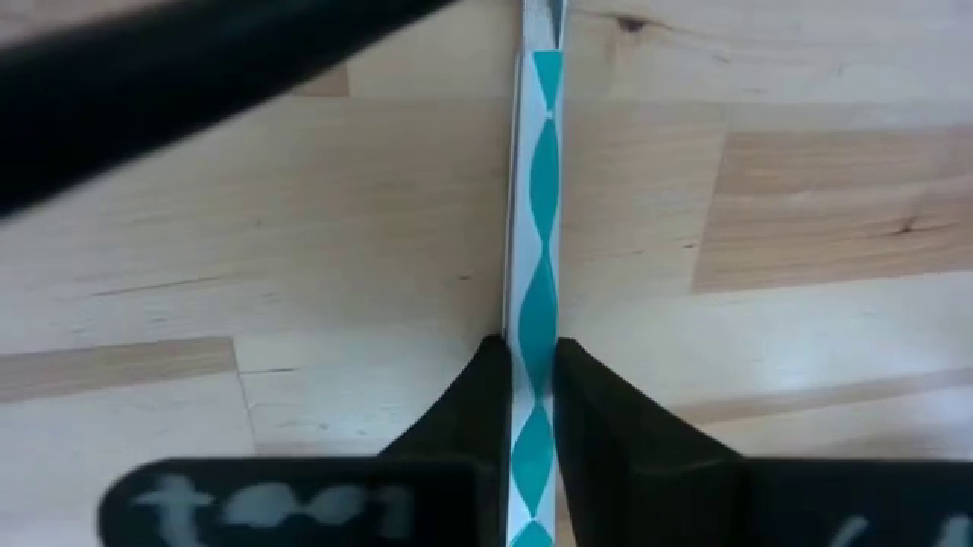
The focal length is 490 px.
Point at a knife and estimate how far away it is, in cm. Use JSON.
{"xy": [535, 228], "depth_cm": 9.5}
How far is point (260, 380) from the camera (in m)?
0.101
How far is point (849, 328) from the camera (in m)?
0.120
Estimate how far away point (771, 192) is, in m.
0.099
